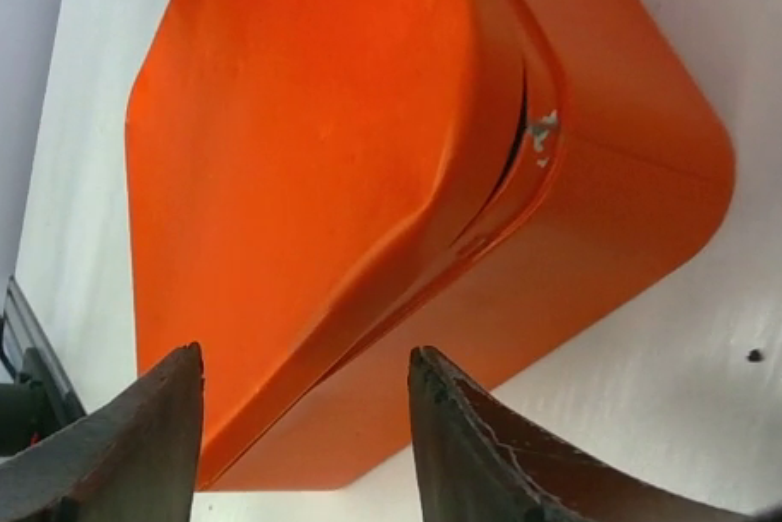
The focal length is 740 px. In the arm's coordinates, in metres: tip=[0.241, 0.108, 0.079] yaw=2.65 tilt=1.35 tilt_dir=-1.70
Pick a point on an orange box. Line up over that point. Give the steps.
Orange box: at (433, 153)
Where the gripper would land: (359, 365)
Offset right in the image ≈ 0.039 m
Offset up in the image ≈ 0.030 m
Image right, in the arm's axes = (cos(yaw), sin(yaw)) = (cos(2.65), sin(2.65)) = (-0.882, 0.472)
Image up, in the arm's axes = (-sin(yaw), cos(yaw)) = (-0.472, -0.882)
Move = offset right × image right + offset up × image up = 0.039 × (-0.882, 0.472) + 0.030 × (-0.472, -0.882) = (-0.049, -0.008) m
New position = tip + move = (0.241, 0.108) + (-0.049, -0.008) = (0.192, 0.100) m
Length of the move = √((-0.049)² + (-0.008)²) = 0.050 m
Lined up before the move (within 0.02 m)? 0.050 ≥ 0.02, so no
